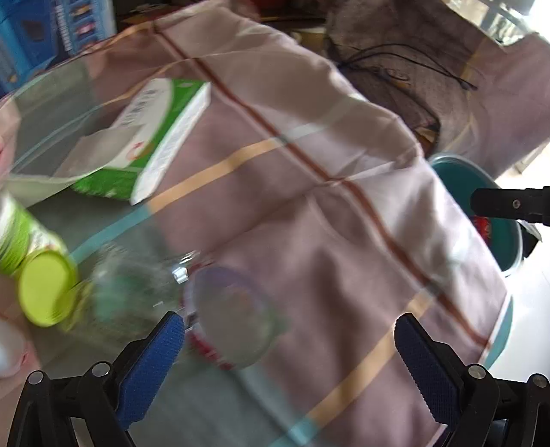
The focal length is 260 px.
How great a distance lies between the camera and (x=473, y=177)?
0.390 metres

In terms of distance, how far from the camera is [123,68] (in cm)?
32.2

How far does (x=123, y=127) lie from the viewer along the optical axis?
0.665 ft

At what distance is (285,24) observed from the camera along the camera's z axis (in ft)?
1.657

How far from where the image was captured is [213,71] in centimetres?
29.3

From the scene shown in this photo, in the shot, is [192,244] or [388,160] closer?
[192,244]

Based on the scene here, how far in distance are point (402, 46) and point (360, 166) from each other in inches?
18.31

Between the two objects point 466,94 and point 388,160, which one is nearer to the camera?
point 388,160

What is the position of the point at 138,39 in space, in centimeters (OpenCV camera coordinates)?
(-24.5, -33.3, 33.8)

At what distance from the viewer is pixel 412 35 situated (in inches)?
19.87

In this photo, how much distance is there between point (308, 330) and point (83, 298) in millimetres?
156

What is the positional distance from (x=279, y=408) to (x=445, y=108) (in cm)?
55.2

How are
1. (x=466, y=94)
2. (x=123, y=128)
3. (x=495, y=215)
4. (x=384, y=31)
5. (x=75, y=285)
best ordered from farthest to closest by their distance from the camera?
(x=384, y=31), (x=466, y=94), (x=123, y=128), (x=75, y=285), (x=495, y=215)

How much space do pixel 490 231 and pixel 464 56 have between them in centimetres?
49.1

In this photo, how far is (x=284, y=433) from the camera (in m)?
0.129

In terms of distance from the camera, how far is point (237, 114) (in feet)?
0.890

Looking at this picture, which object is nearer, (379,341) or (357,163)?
(379,341)

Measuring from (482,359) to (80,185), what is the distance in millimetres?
371

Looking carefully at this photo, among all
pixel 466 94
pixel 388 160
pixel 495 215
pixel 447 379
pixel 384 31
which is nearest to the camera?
pixel 447 379

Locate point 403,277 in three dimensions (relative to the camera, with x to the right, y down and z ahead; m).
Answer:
(0.104, 0.042, 0.192)

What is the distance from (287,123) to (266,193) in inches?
3.83

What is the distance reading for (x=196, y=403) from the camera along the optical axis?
135mm

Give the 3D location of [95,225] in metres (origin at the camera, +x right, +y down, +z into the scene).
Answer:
(-0.155, -0.001, 0.190)
